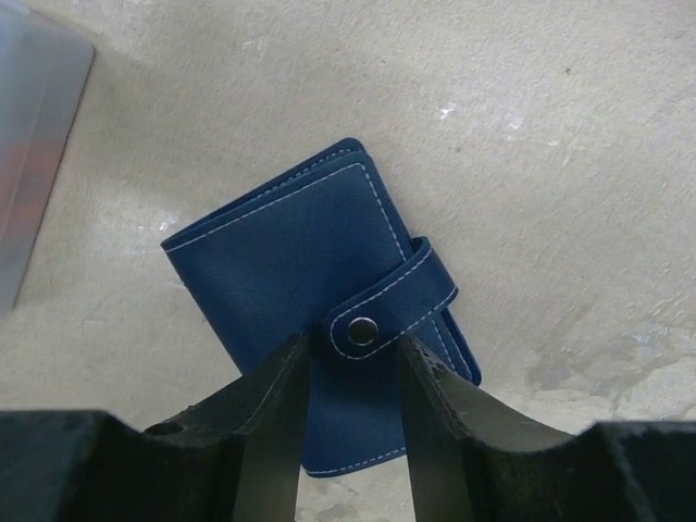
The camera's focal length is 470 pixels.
(1) Estimate the distance between the camera and the surface at [325, 81].
A: 73 mm
B: 324 mm
C: 153 mm
D: 684 mm
Solution: C: 153 mm
(2) distance from camera to the surface at [4, 140]?
A: 131 mm
B: 64 mm
C: 31 mm
Solution: A: 131 mm
(3) Which of these two is further from the camera: the surface at [110, 406], the surface at [425, 422]?
A: the surface at [425, 422]
B: the surface at [110, 406]
Solution: B: the surface at [110, 406]
(4) How far off is the surface at [286, 320] from whoever took this picture?
A: 52 mm
B: 273 mm
C: 91 mm
D: 157 mm
Solution: D: 157 mm
(5) For this image, determine the depth of the surface at [551, 145].
A: 224 mm
B: 156 mm
Solution: B: 156 mm
(6) What distance separates the surface at [283, 378] from the camera?
A: 101 mm
B: 57 mm
Solution: A: 101 mm
